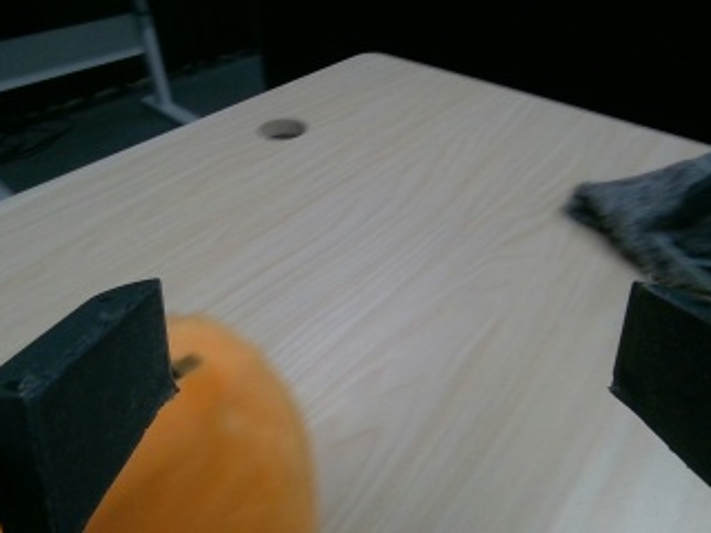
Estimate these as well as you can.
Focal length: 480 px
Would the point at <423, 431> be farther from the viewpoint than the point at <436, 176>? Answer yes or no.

No

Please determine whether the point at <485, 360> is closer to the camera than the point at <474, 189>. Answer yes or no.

Yes

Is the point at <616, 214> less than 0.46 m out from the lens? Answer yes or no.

Yes

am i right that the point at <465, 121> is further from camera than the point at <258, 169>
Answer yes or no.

Yes

